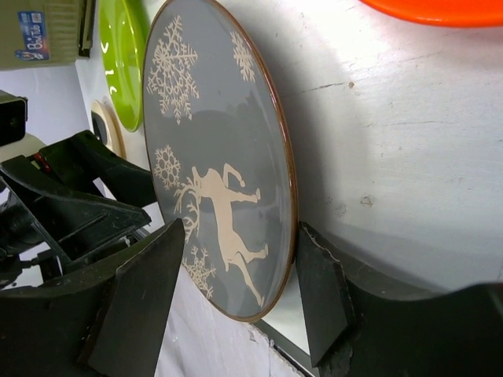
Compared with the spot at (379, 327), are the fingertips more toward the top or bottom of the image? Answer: Top.
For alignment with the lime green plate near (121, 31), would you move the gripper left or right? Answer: Left.
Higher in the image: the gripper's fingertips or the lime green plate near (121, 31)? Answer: The lime green plate near (121, 31).
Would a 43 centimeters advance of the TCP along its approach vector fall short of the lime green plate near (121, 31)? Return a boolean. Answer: False
